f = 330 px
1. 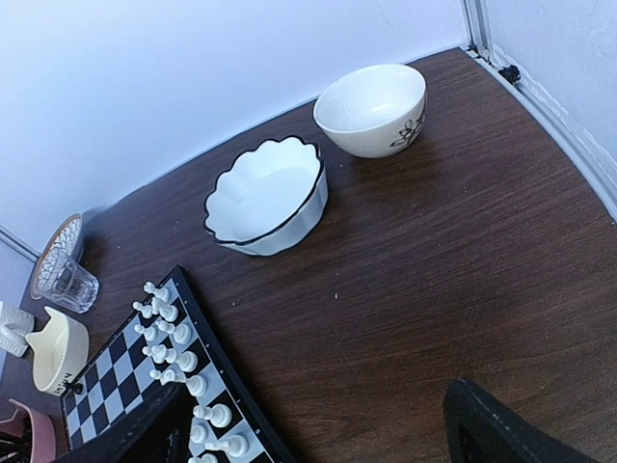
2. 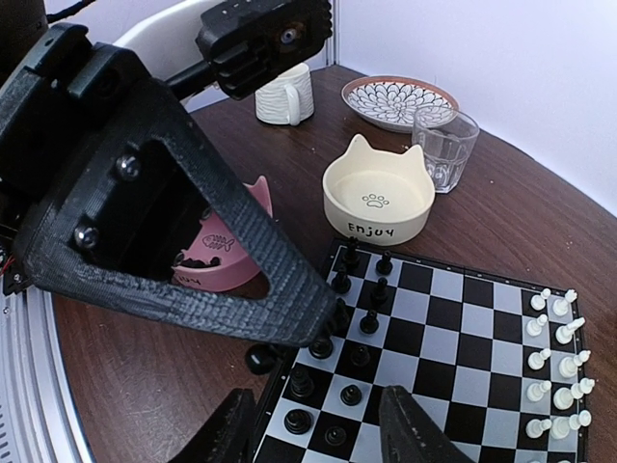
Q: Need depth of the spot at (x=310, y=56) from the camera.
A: 12.9 centimeters
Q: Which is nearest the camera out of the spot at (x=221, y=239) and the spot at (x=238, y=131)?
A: the spot at (x=221, y=239)
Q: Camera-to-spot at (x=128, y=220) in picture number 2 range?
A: 8.2 centimeters
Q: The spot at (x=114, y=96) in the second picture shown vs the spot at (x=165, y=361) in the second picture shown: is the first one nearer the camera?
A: yes
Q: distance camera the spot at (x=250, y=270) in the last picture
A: 30.9 centimeters
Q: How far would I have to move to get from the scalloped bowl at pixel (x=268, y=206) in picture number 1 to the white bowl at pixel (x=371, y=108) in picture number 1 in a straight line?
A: 16.1 centimeters
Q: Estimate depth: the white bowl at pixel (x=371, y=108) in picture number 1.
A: 35.1 centimeters
